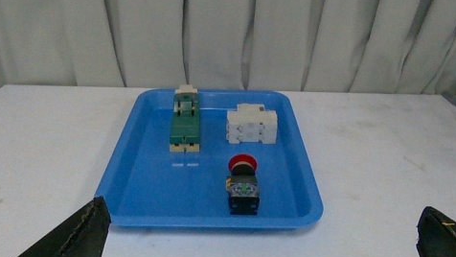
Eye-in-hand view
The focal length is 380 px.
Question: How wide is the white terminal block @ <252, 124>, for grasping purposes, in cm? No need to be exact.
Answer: 8

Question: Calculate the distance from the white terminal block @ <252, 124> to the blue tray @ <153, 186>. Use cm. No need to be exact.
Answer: 18

